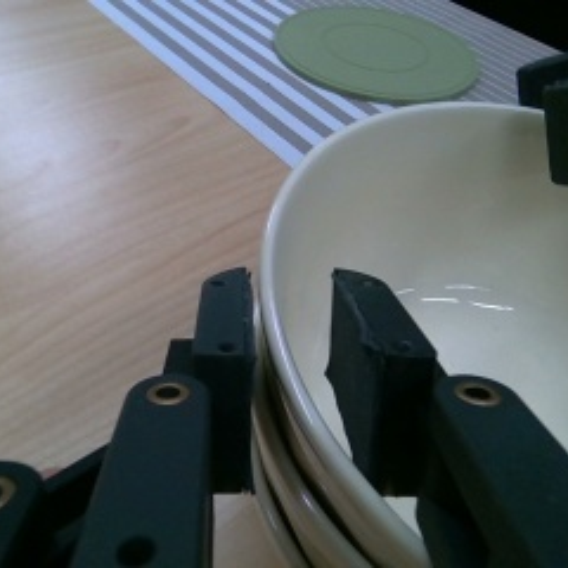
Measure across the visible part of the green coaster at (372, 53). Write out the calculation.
Actual span ≈ 15.6 cm
Edges: (274, 40), (476, 69)
Span in the image = √((476 − 274)² + (69 − 40)²) = 204 px
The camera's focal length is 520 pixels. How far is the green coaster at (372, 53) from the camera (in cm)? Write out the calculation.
Depth = focal length × actual span ÷ span in the image = 520 × 15.6 ÷ 204 = 39.8 cm
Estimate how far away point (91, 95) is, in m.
0.335
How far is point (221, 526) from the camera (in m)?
0.170
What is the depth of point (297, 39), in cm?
40.1
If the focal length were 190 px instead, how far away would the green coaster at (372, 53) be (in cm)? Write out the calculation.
Depth = focal length × actual span ÷ span in the image = 190 × 15.6 ÷ 204 = 14.5 cm
